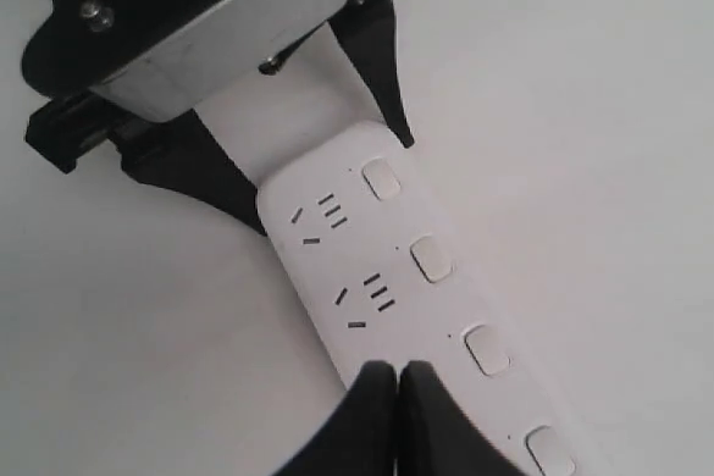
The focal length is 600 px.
Input: Would you say the strip seen at (366,244) is less than 29 cm from the gripper's fingertips? Reply YES or NO.
Output: YES
